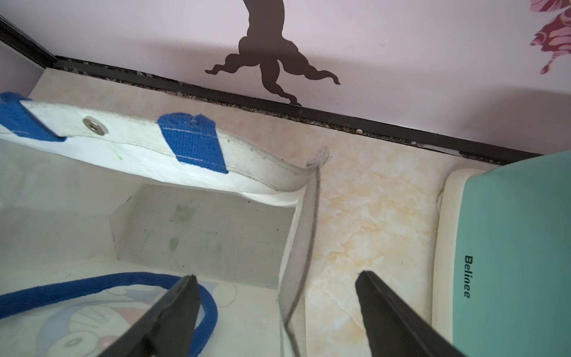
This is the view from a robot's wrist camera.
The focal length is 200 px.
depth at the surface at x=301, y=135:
362 mm
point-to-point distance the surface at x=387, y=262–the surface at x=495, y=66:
272 mm
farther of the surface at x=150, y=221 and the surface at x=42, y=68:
The surface at x=42, y=68
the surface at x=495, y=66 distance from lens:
247 mm
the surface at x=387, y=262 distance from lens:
293 mm
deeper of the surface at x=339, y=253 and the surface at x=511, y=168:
The surface at x=339, y=253
